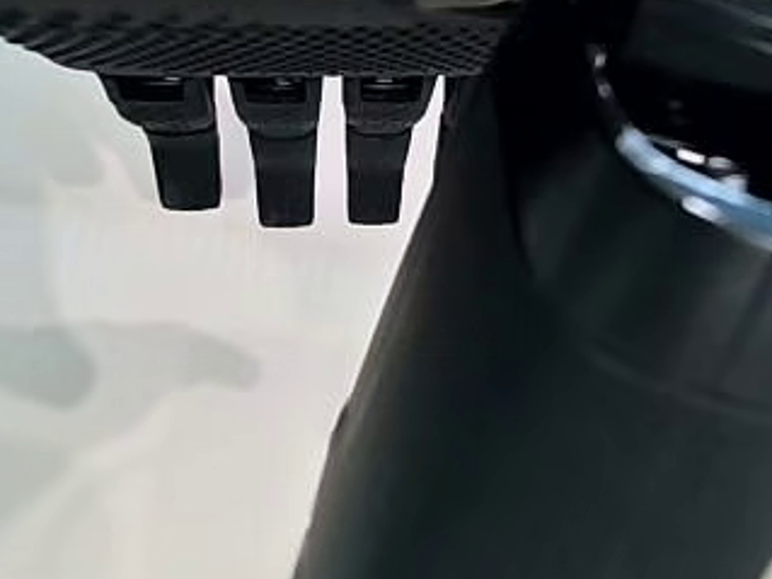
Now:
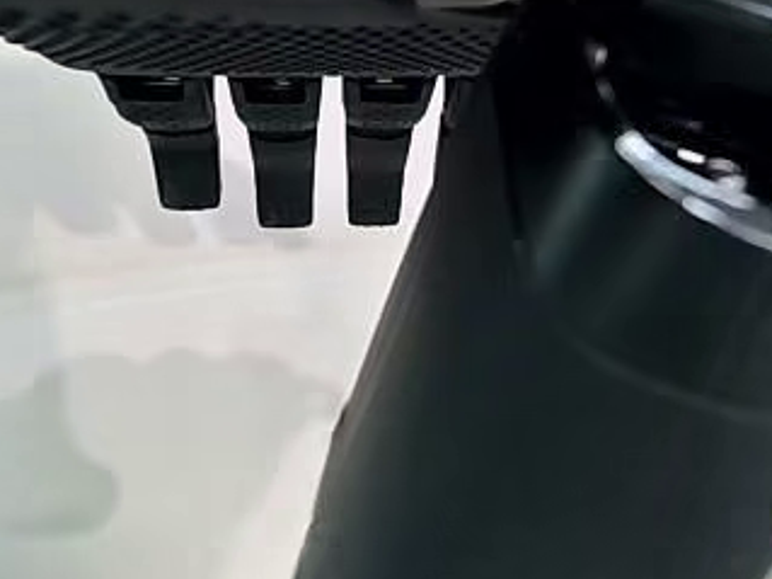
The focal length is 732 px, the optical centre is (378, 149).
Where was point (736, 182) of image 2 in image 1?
on the gripper
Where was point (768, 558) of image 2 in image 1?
on the gripper
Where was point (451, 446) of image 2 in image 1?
on the gripper
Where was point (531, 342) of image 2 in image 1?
on the gripper
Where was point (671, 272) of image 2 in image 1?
on the gripper
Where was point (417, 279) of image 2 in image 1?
on the gripper
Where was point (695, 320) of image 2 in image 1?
on the gripper
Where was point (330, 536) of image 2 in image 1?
on the gripper
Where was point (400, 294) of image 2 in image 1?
on the gripper
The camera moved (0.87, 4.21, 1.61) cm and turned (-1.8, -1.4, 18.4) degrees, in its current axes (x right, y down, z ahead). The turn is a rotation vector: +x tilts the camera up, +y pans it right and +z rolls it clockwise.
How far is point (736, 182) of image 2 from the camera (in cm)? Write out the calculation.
Match in image 1: it moves with the camera, so can't triangulate
Estimated depth ~ 6.0 cm
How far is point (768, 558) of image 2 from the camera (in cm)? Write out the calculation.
Match in image 1: it moves with the camera, so can't triangulate
Estimated depth ~ 7.2 cm
